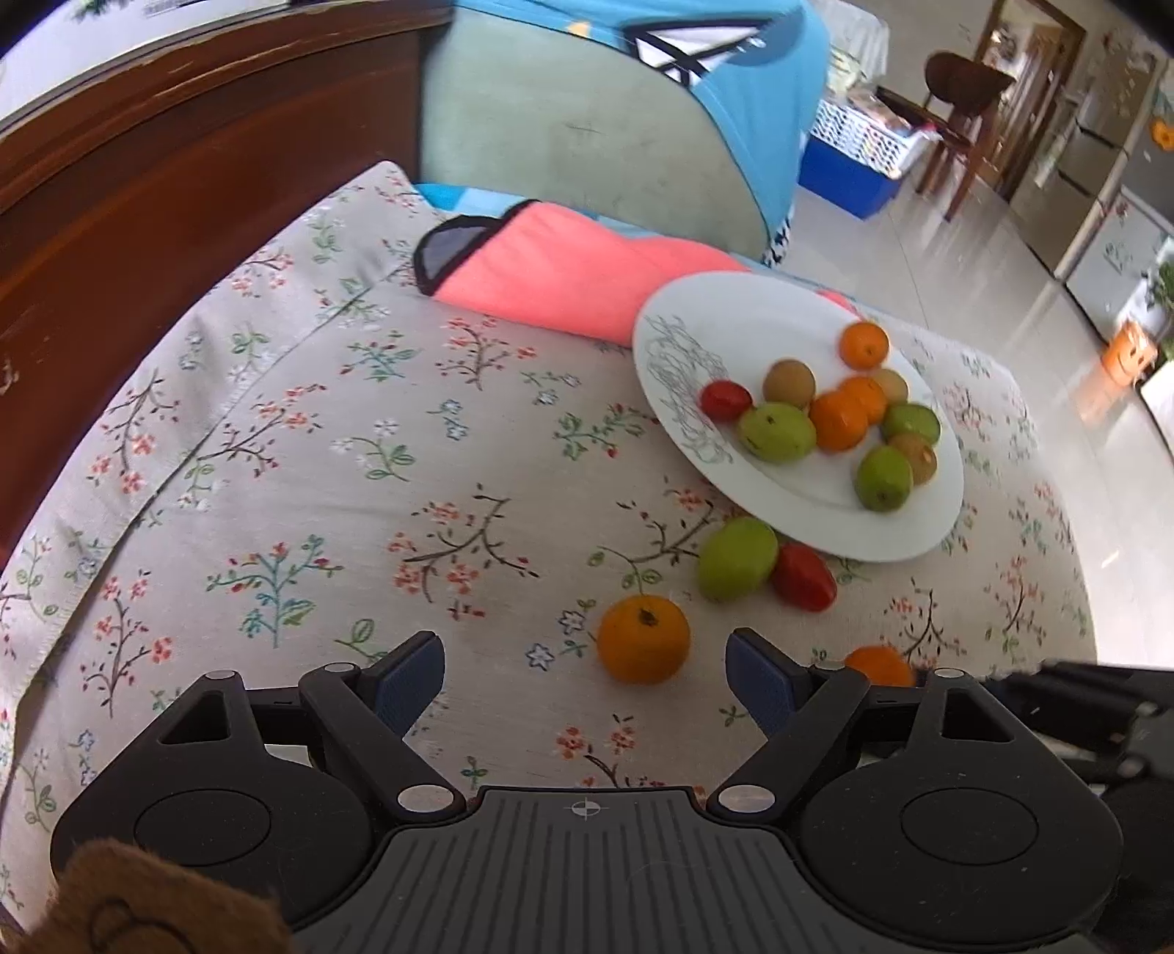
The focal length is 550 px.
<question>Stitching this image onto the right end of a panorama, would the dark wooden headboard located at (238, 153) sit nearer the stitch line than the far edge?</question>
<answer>yes</answer>
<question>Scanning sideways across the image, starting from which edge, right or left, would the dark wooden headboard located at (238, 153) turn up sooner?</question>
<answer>left</answer>
